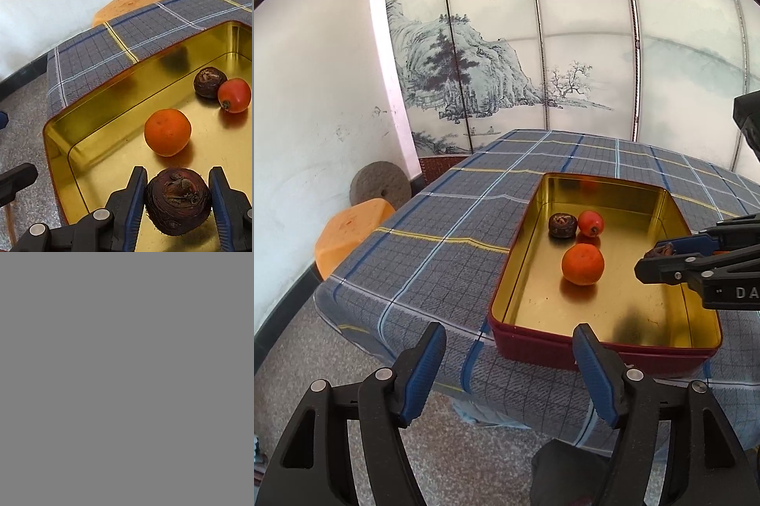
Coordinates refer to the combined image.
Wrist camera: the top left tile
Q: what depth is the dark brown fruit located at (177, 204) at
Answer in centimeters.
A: 10.0 cm
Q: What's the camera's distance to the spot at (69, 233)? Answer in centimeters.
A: 8.0 cm
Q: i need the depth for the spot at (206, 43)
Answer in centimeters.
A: 21.3 cm
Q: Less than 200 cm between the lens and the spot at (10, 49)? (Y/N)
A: Y
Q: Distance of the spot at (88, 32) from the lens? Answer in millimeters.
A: 394 mm
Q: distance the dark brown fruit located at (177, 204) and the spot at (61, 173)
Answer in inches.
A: 4.5 in
